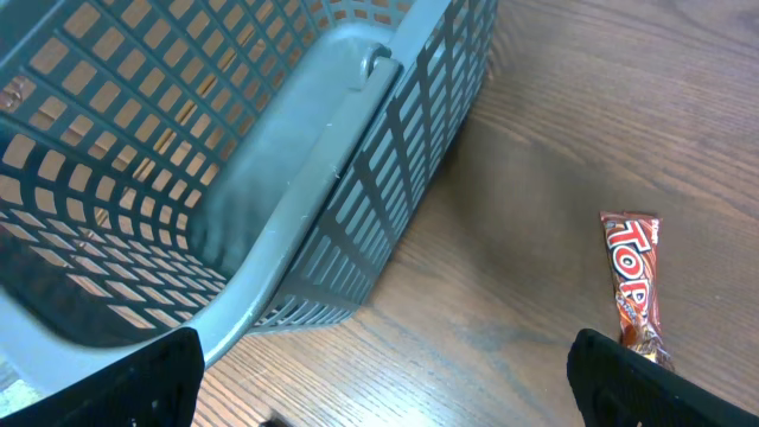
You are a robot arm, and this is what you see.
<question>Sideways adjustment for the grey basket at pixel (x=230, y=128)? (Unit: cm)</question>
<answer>17.6 centimetres left</answer>
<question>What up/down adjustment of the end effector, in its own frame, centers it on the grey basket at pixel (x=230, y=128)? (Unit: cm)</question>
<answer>3.5 centimetres down</answer>
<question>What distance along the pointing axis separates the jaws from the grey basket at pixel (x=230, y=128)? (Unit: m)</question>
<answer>0.372 metres</answer>
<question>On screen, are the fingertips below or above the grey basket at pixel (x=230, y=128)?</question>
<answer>below</answer>
